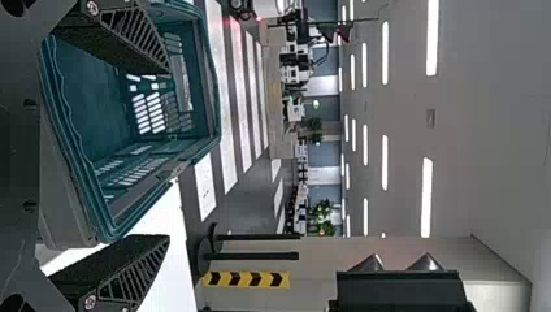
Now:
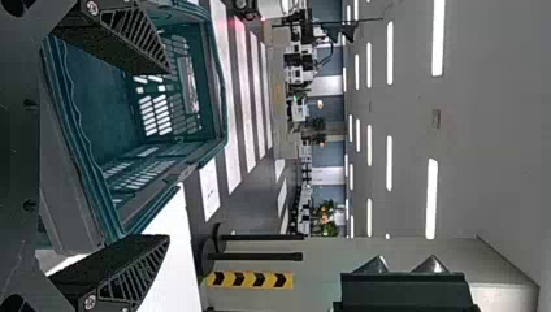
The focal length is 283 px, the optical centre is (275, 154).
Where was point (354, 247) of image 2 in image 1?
[349, 246]
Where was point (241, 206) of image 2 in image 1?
[237, 205]
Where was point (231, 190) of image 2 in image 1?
[227, 190]
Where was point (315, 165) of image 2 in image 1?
[311, 165]
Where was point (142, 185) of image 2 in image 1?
[134, 181]
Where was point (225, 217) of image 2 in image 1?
[221, 217]
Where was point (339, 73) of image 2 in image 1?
[335, 73]
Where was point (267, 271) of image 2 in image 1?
[263, 270]
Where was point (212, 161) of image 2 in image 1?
[207, 160]
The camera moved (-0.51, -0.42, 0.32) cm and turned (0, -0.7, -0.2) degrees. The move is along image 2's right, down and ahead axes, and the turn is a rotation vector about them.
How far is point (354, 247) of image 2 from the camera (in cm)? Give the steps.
Match in image 1: (349, 246)
Lens distortion: small
With the camera's turn undone = (349, 246) rotated by (0, 0.7, 0.2) degrees = (352, 247)
Disparity in x = 352 - 354 = -2 px, too small to triangulate
Depth by eye ≈ 294.2 cm
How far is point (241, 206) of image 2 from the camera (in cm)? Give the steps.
Match in image 1: (237, 205)
Lens distortion: small
With the camera's turn undone = (237, 205) rotated by (0, 0.7, 0.2) degrees = (240, 205)
Disparity in x = 240 - 241 = -1 px, too small to triangulate
Depth by eye ≈ 385.2 cm
